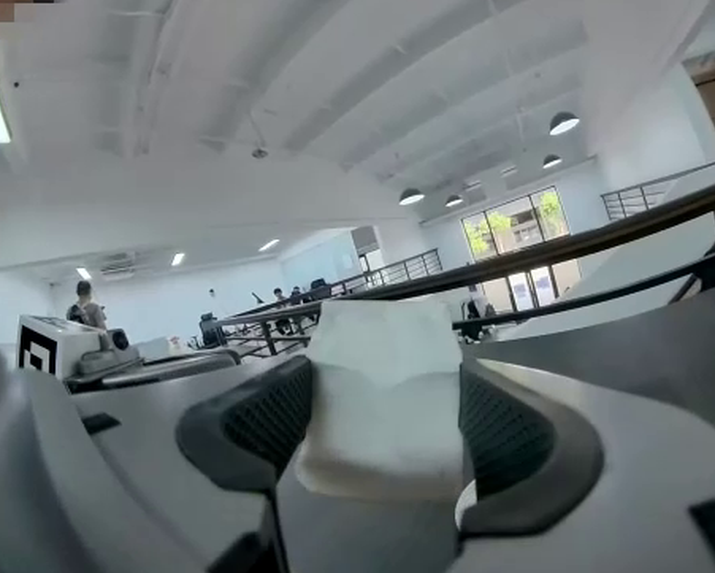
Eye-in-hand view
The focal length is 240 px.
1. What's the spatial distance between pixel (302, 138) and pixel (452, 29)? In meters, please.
Looks like 3.22 m.
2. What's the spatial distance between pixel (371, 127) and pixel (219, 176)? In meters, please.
Looks like 3.09 m.
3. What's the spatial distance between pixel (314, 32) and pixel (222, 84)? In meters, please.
Looks like 1.43 m.
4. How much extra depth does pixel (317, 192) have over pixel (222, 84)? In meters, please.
Just about 2.74 m.
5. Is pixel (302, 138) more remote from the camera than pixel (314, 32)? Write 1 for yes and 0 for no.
1
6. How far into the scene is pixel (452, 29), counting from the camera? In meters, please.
1.93 m from the camera.
